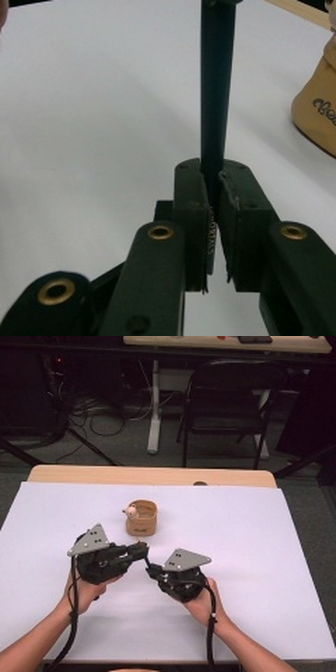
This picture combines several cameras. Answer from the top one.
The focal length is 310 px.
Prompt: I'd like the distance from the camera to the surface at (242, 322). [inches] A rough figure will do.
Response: Approximately 6 in.

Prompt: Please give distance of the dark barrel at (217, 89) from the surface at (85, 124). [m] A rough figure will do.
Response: I'd say 0.19 m.

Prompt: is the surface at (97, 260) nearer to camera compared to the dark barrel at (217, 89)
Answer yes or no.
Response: No.

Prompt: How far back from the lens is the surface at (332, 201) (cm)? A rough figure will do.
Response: Its depth is about 19 cm.

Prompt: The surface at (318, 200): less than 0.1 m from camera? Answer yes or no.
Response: No.

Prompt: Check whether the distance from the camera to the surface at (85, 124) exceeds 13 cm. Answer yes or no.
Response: Yes.

